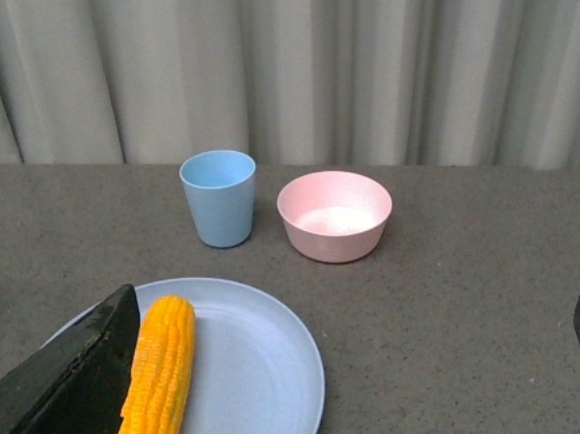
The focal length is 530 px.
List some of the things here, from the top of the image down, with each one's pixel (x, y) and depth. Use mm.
- blue cup: [219, 186]; 579 mm
- pink bowl: [333, 217]; 600 mm

